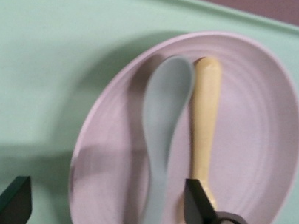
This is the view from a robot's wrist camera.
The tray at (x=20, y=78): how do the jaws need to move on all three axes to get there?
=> left: 2.1 inches, up: 2.7 inches, forward: 0.5 inches
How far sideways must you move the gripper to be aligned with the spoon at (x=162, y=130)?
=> right: 1.4 inches
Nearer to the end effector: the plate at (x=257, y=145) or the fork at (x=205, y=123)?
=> the fork
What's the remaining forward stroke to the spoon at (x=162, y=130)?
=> 1.2 inches
